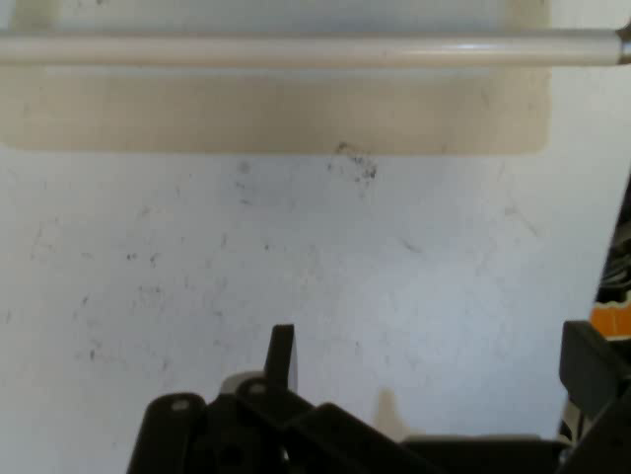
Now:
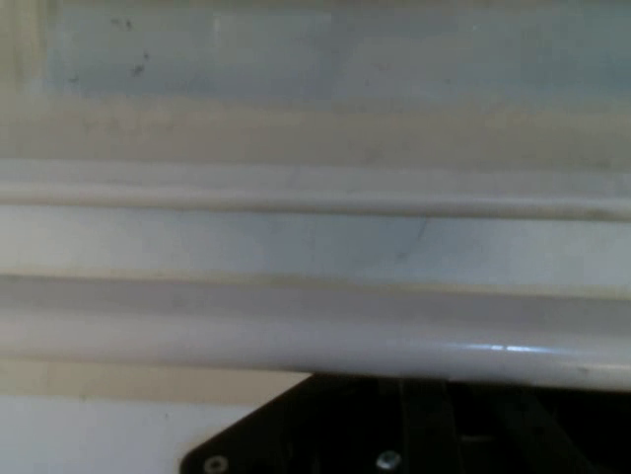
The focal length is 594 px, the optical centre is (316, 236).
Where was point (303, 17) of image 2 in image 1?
out of view
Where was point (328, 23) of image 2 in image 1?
out of view
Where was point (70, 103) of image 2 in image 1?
out of view
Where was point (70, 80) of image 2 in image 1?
out of view
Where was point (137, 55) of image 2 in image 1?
out of view
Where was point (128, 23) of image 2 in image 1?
out of view
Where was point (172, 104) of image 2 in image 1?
out of view
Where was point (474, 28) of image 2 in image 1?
out of view
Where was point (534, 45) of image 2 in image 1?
out of view
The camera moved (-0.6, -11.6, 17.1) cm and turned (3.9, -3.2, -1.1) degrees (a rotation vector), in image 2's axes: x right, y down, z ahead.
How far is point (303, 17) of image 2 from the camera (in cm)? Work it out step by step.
Same point in image 1: out of view, so can't triangulate
Estimated depth ≈ 31.6 cm
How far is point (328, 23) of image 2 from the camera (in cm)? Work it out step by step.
Same point in image 1: out of view, so can't triangulate
Estimated depth ≈ 31.3 cm
